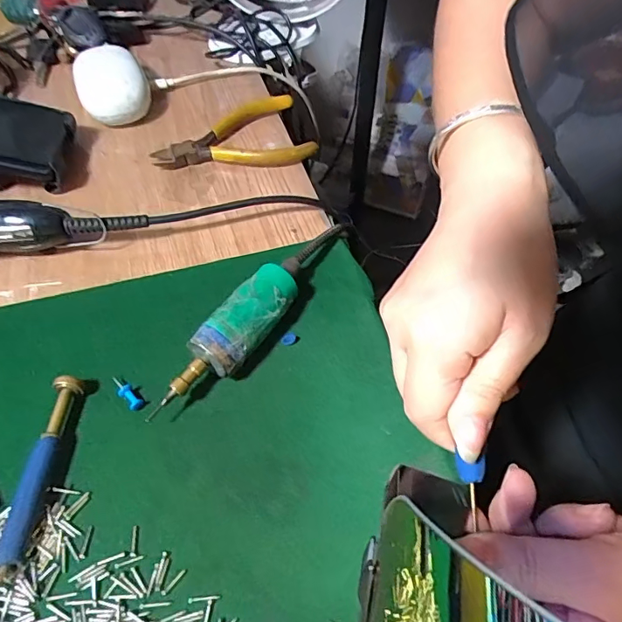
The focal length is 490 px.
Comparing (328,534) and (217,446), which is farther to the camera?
(217,446)

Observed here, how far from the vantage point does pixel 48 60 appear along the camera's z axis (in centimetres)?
46.3

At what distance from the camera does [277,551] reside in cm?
21.0

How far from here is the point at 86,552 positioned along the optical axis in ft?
0.692

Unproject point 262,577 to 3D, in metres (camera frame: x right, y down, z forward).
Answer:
(-0.020, 0.111, 0.204)

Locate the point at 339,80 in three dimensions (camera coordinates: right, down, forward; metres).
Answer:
(0.080, -0.645, 1.369)

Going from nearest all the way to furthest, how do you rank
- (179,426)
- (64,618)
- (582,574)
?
(582,574) → (64,618) → (179,426)

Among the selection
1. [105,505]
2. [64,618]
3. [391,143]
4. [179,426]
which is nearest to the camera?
[64,618]

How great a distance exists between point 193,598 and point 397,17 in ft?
4.395

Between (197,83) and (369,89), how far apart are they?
0.875 m

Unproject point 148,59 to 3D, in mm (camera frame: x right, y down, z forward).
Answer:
(-158, -245, 476)

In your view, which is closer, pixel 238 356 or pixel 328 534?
pixel 328 534

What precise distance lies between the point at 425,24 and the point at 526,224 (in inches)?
52.15

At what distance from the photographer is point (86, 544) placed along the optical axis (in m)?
0.213

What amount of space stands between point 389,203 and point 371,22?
1.649ft

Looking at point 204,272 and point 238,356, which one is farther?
point 204,272

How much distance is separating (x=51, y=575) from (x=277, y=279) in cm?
17.0

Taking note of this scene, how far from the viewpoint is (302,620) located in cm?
19.6

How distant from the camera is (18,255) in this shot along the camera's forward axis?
1.036 ft

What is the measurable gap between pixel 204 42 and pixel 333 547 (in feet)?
1.571

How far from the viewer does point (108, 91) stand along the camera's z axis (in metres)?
0.390

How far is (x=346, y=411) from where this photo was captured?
0.249 metres

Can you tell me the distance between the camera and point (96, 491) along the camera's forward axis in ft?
0.743
